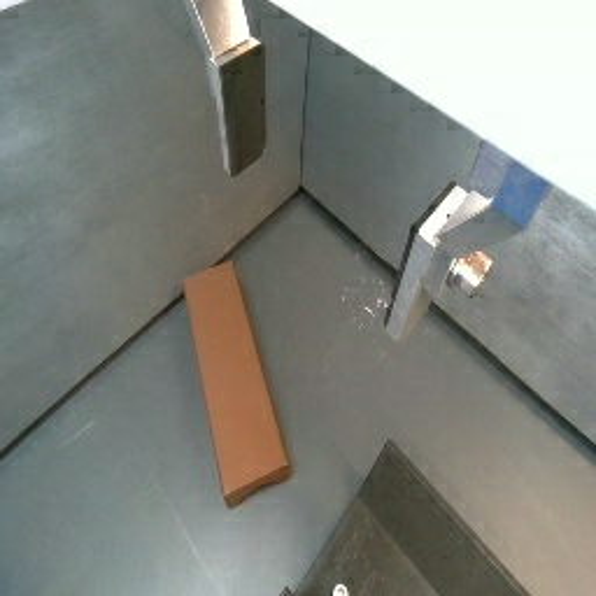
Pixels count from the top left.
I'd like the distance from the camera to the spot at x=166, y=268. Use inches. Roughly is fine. 13 in from the camera.
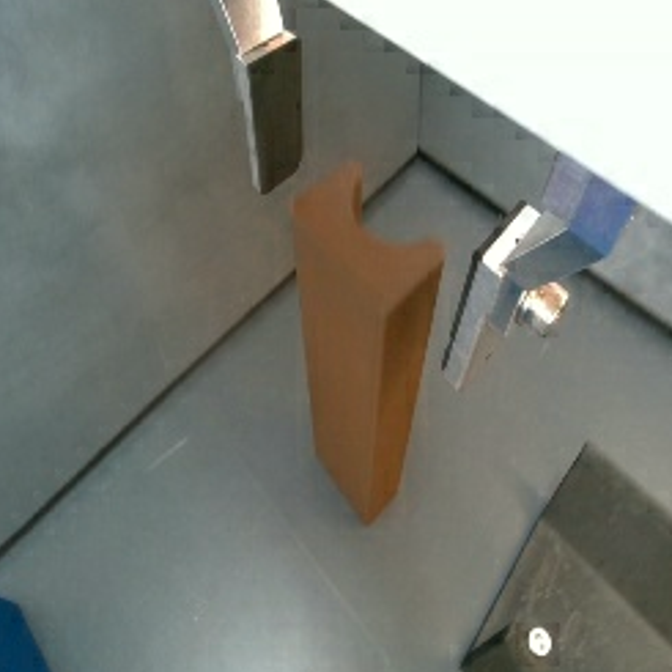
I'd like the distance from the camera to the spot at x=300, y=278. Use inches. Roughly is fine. 6 in from the camera.
